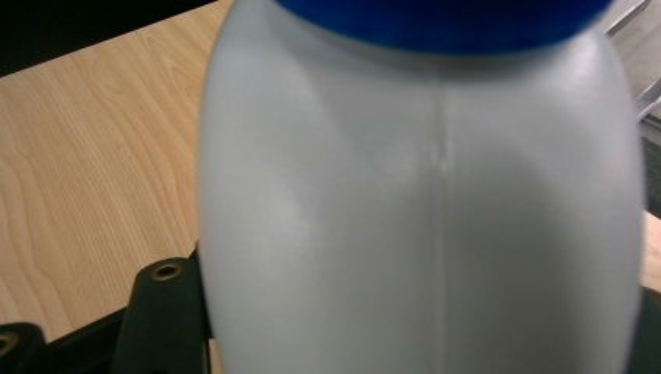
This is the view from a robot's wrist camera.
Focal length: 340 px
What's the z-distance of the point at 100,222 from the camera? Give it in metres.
It's 0.257 metres away.
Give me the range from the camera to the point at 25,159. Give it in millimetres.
The depth is 294 millimetres.
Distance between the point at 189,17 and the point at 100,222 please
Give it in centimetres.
My estimate is 29.6 centimetres.
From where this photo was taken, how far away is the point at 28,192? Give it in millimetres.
I'd say 274 millimetres.
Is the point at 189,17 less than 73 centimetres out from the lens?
yes
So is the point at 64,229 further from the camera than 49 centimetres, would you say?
no
